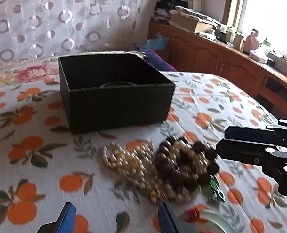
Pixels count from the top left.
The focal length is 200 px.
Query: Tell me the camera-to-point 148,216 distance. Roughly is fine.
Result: Roughly 147 mm.
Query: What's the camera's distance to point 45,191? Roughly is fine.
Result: Roughly 147 mm.
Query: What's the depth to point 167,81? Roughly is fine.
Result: Roughly 249 mm.
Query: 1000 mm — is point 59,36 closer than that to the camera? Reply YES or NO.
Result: NO.
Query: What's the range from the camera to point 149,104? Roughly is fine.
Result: Roughly 236 mm.
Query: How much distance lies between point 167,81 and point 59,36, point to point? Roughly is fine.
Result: Roughly 1974 mm.
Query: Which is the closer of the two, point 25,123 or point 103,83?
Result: Point 25,123.
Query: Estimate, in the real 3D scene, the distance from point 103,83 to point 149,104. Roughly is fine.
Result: Roughly 118 mm.
